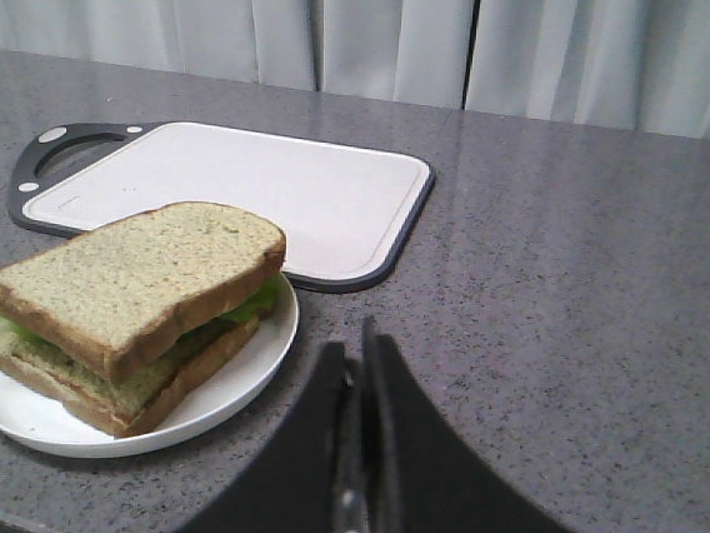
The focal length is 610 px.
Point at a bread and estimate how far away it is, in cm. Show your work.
Pixel: (114, 295)
Edge pixels: (37, 335), (280, 231)
Span in the image = √((280 - 37)² + (335 - 231)²) = 264 px
Actual span ≈ 13.8 cm
Distance from the camera = focal length × actual span / span in the image = 610 × 13.8 / 264 = 31.9 cm
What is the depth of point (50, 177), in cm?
55.8
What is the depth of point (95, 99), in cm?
76.8
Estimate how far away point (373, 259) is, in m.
0.451
